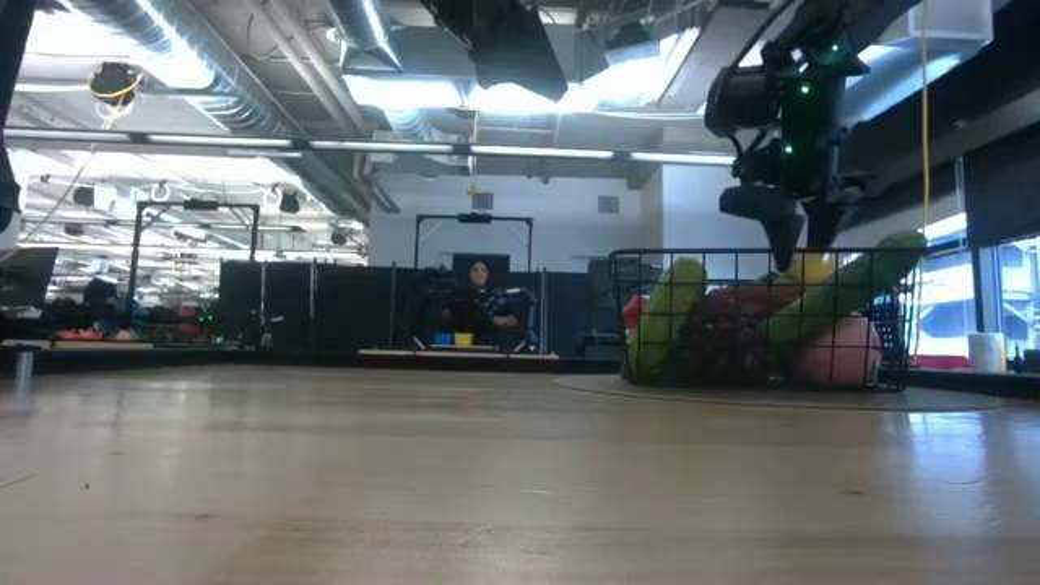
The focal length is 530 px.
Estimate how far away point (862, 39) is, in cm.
53.1
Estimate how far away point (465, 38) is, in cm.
50.6
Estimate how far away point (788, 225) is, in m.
0.552
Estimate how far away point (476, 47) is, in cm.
52.1
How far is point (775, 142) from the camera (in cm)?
57.2
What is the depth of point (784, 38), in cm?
52.8
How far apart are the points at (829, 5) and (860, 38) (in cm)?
5.2
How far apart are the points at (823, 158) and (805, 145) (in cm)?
2.3
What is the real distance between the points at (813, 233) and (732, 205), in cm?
12.7
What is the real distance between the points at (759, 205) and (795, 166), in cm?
7.1
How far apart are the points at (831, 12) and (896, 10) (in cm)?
6.5
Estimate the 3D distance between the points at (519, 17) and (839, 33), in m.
0.311
